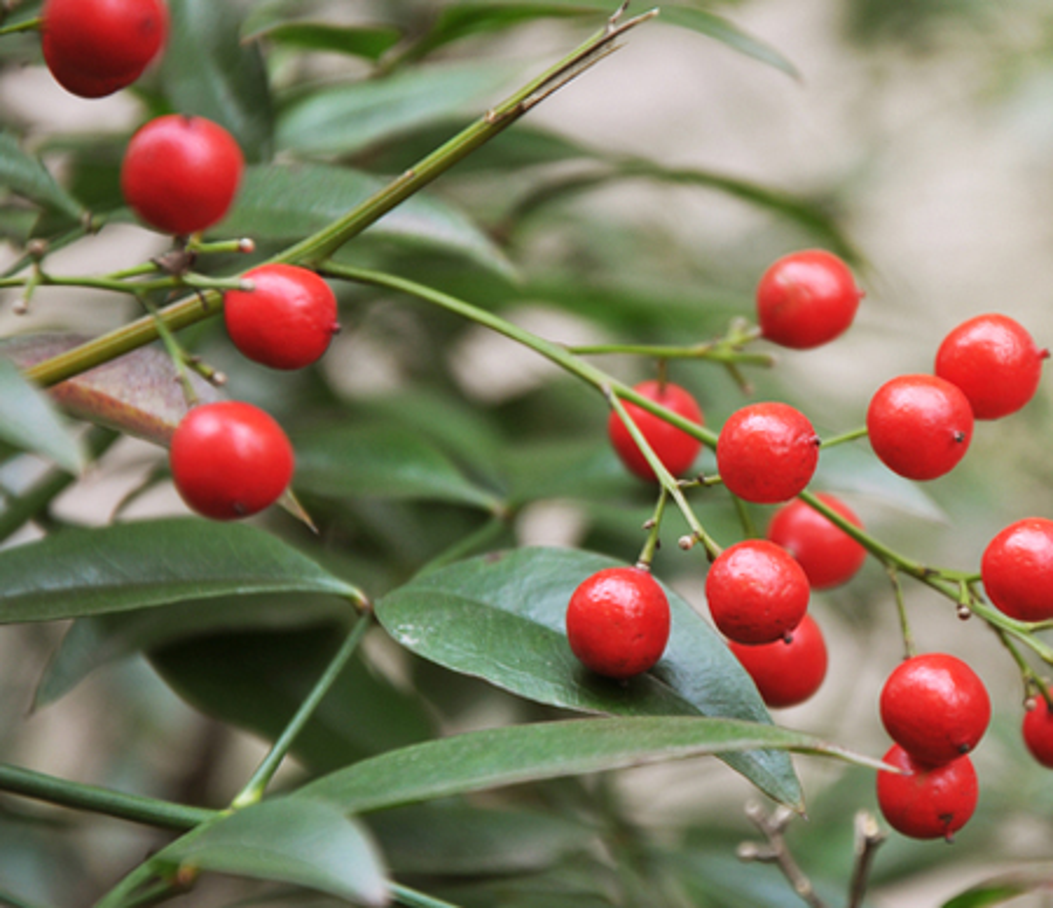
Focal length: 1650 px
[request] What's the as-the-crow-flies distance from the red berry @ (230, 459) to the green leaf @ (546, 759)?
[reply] 2.8 centimetres
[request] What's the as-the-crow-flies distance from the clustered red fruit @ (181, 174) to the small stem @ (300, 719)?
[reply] 4.0 centimetres
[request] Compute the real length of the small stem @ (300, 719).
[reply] 1.6 centimetres
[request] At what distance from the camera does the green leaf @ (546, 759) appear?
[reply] 10.0 centimetres
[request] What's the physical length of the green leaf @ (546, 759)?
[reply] 3.6 centimetres
